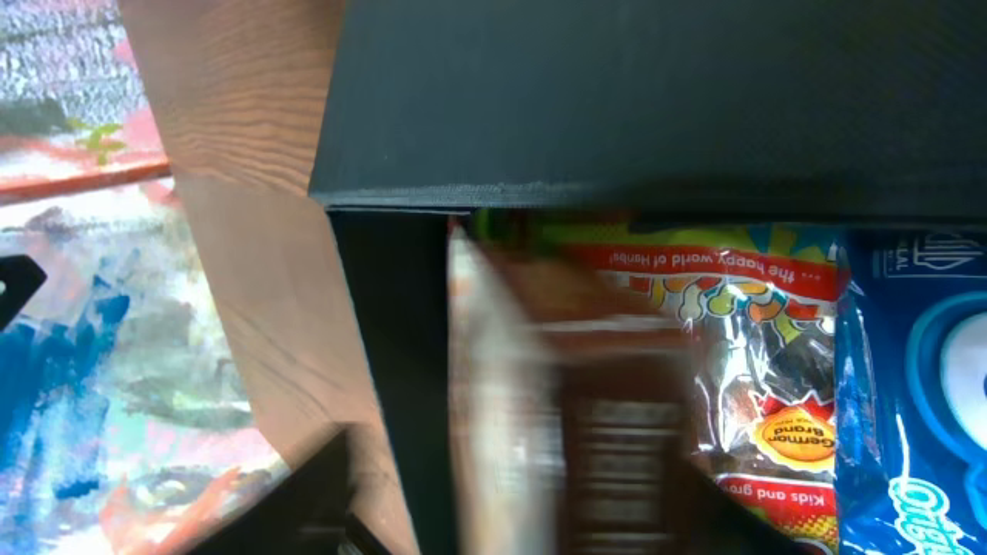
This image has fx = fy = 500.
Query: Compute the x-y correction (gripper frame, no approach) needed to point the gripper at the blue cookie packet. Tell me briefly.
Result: Just 7.9 centimetres to the right and 2.8 centimetres up.
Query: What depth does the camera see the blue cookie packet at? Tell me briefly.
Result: Maybe 9.2 centimetres.
